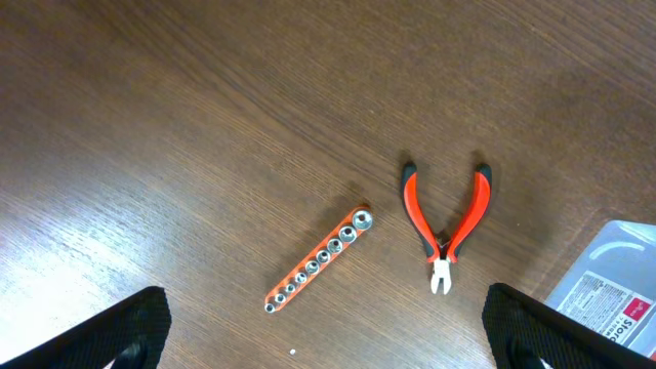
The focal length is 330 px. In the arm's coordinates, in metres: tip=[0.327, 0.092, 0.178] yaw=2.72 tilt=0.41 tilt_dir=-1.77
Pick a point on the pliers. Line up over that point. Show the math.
Pliers: pixel (441, 252)
Going straight down, the gripper lands at: (347, 213)
Gap right in the picture: about 0.076 m
Gap up in the picture: about -0.031 m
Picture right, in the arm's axes = (cos(yaw), sin(yaw)) = (cos(2.72), sin(2.72)) = (-0.912, 0.409)
Picture up, in the arm's axes = (-sin(yaw), cos(yaw)) = (-0.409, -0.912)
Move = gap right * picture right + gap up * picture up = 0.076 * (-0.912, 0.409) + (-0.031) * (-0.409, -0.912) = (-0.057, 0.059) m
Goal = tip + move = (0.327, 0.092) + (-0.057, 0.059) = (0.270, 0.151) m
Length of the move = sqrt((-0.057)^2 + 0.059^2) = 0.082 m
Lined up before the move (within 0.02 m)? 0.082 >= 0.02, so no
